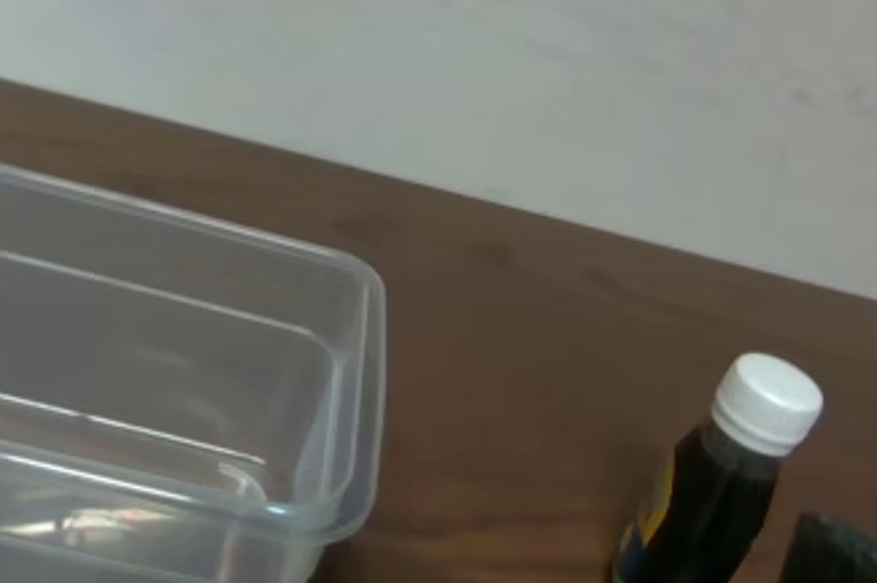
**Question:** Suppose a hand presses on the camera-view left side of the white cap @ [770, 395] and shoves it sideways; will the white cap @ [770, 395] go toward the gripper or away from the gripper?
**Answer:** away from the gripper

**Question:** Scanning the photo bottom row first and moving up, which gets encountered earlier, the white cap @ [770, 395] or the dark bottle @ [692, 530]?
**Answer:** the dark bottle

